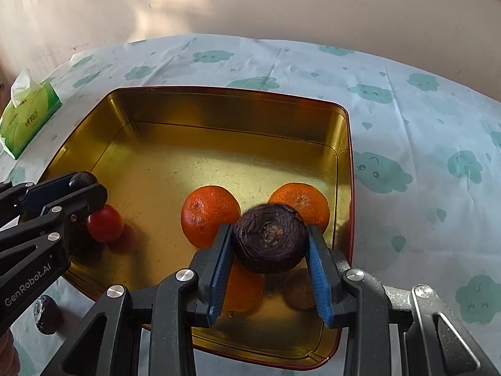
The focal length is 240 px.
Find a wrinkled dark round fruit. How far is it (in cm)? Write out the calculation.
Location: (270, 241)
Edges: (234, 238), (307, 238)
Size in the image = 307 - 234 = 73 px
Physical size: about 3.4 cm
Depth = focal length * physical size / size in the image = 240 * 3.4 / 73 = 11.2 cm
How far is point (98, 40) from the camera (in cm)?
60.4
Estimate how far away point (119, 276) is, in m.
0.136
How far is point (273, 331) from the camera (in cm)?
12.0
